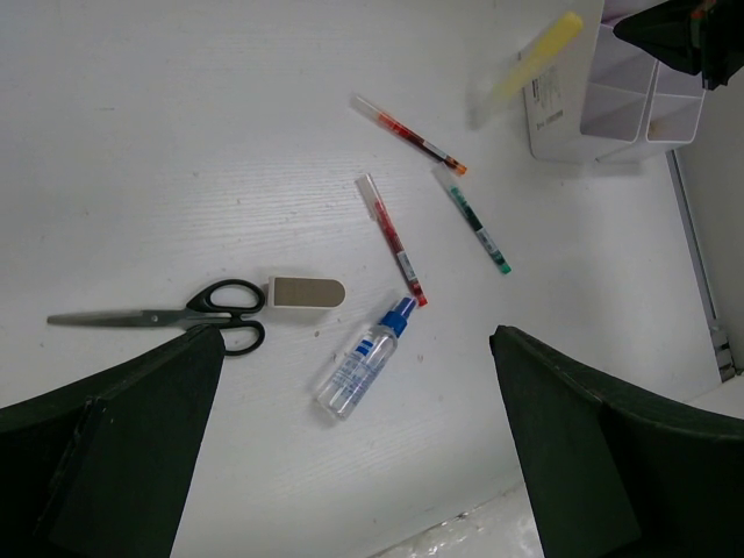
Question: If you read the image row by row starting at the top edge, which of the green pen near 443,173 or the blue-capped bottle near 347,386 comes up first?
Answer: The green pen

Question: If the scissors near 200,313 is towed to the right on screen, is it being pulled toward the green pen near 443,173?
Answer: Yes

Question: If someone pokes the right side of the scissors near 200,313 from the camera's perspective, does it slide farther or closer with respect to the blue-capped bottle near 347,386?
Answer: Farther

